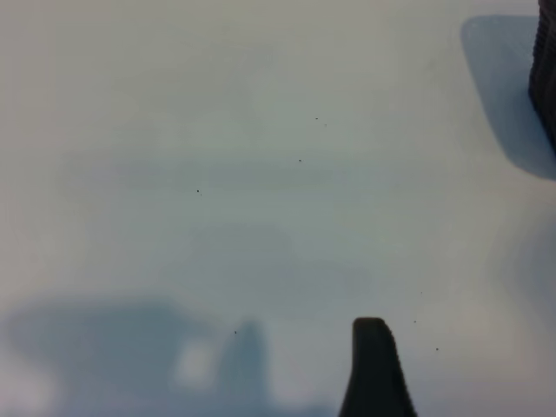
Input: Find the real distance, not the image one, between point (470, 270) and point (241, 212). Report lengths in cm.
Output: 13.9 centimetres or so.
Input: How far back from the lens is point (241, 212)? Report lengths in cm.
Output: I'd estimate 27.3 centimetres.
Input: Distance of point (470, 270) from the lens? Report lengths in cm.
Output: 26.4 centimetres from the camera.
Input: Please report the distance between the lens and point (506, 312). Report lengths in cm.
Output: Maybe 25.4 centimetres.
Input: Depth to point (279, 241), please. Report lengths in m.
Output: I'd estimate 0.266 metres.
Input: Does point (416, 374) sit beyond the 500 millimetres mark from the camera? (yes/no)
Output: no
